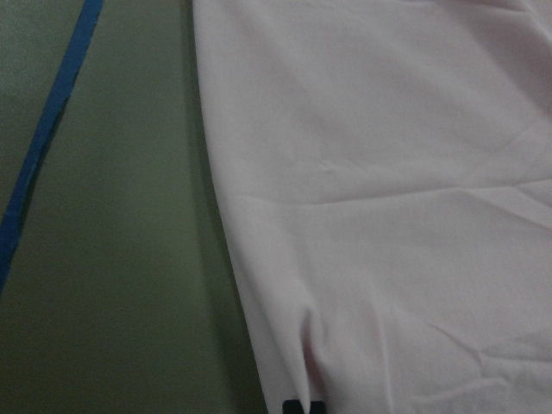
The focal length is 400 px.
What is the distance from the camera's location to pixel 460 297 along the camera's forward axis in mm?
187

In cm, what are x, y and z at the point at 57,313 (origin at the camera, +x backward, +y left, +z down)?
(-17.3, 9.5, 4.5)

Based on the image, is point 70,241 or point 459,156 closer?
point 70,241

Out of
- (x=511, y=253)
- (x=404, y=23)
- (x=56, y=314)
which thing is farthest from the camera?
(x=404, y=23)

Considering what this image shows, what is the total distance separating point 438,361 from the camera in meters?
0.178

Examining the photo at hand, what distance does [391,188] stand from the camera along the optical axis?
199 millimetres

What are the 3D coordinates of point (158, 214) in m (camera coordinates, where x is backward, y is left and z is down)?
(-0.188, 0.055, 0.002)

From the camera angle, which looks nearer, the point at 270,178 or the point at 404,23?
the point at 270,178

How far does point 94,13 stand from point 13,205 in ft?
0.361

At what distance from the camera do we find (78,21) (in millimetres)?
212

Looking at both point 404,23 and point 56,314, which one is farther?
point 404,23

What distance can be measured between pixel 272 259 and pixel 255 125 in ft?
0.227

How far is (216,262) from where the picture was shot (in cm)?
18.5

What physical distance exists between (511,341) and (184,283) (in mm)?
152

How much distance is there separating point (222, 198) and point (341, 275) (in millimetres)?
67

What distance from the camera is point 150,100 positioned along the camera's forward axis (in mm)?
203

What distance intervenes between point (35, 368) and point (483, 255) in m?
0.207

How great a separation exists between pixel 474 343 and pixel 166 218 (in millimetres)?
153

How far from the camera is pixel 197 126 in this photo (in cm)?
20.2

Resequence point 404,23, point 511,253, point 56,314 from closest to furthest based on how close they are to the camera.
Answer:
point 56,314, point 511,253, point 404,23

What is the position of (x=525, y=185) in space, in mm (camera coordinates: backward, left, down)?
(-206, -128, -12)

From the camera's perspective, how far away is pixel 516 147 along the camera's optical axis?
212 mm

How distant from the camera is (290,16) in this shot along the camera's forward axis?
22.3 cm
